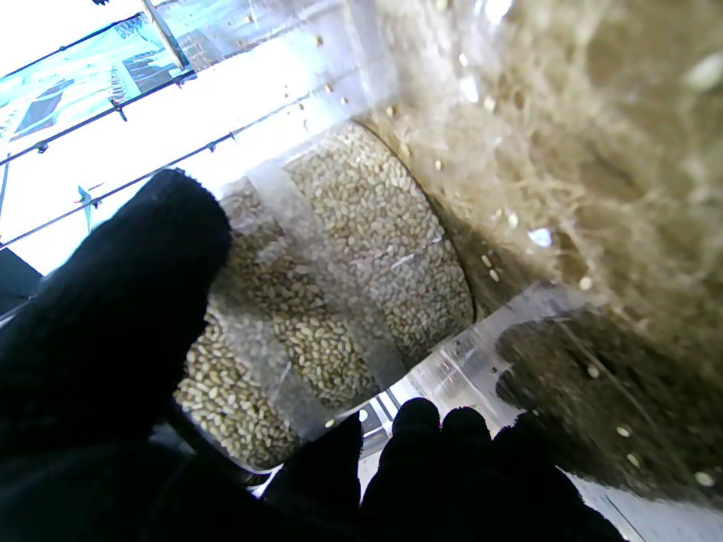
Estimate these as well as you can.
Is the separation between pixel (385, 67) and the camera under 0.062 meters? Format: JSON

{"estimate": false}

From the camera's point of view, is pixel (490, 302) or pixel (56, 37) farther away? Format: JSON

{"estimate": "pixel (56, 37)"}

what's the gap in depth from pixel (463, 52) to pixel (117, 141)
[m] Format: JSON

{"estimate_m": 2.346}

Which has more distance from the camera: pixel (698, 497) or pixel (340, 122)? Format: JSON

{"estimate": "pixel (340, 122)"}

